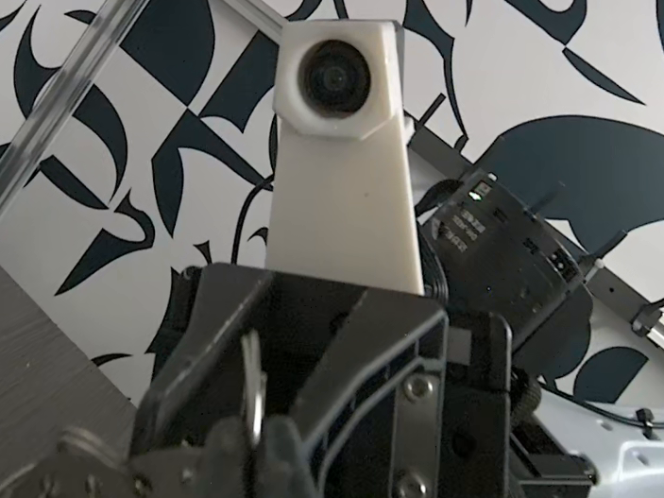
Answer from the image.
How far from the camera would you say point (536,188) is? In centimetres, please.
Roughly 78.2 cm.
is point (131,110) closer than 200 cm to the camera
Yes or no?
Yes.
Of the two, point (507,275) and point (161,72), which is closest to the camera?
Point (507,275).
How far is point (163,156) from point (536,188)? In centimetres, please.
Roughly 46.1 cm.
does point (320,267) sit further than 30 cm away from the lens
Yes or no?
No.
